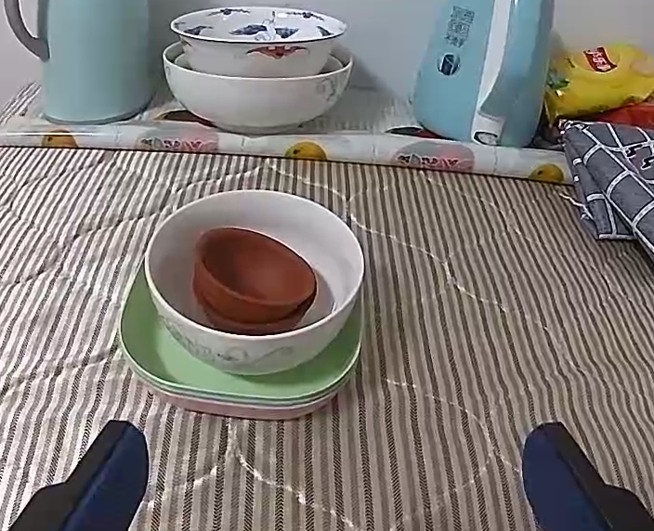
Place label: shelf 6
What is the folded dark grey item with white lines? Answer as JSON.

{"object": "folded cloth"}

Of the smooth thermos jug at (90, 15) and the pink plate at (234, 409), which has the smaller depth? Tell me briefly.

The pink plate is in front.

What is the direct line distance between the fruit-printed mat at (271, 145) and the smooth thermos jug at (90, 15) in cm? Tell me briefly.

About 23.0 centimetres, straight-line.

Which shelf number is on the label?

The label says shelf 6.

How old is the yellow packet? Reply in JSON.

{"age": null, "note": "can't tell from the photo"}

What is the depth value of the table at (438, 516) in cm? Tell me briefly.

It's 28.3 centimetres away.

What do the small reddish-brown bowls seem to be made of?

Clay or terracotta

